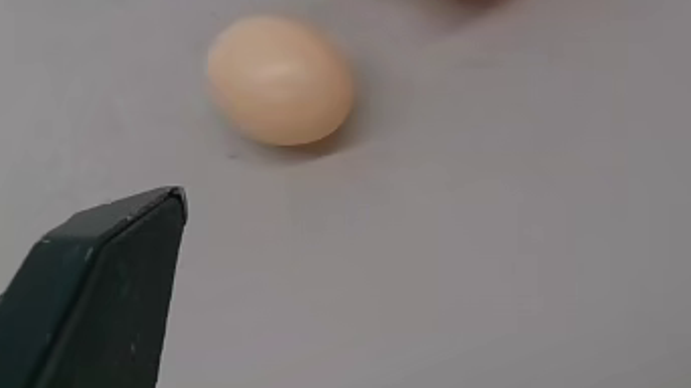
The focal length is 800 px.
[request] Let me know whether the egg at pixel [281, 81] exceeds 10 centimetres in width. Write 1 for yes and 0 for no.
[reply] 0
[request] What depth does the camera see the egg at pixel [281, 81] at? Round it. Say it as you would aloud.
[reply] Twenty-four centimetres.
